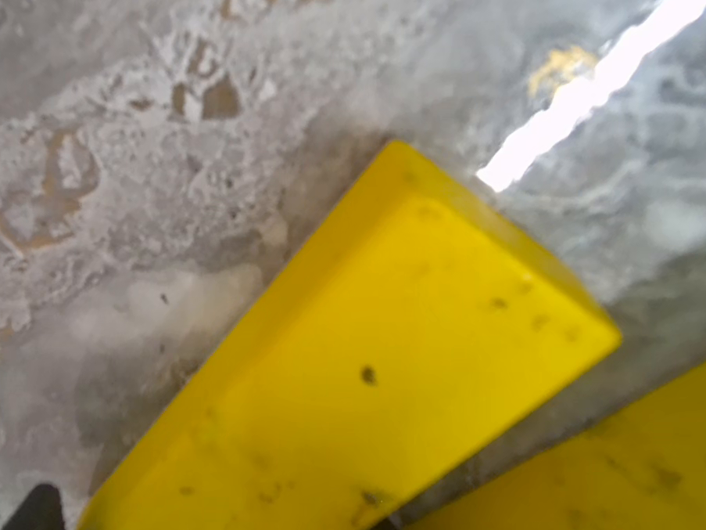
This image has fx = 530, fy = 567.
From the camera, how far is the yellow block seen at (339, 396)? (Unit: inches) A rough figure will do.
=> 3 in
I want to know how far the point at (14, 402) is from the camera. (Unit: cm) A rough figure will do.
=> 9 cm
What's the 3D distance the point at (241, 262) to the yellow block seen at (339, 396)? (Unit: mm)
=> 22 mm
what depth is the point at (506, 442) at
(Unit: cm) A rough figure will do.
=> 10 cm
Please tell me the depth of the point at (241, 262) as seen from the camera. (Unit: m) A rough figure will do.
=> 0.08 m
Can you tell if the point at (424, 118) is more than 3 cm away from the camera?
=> yes
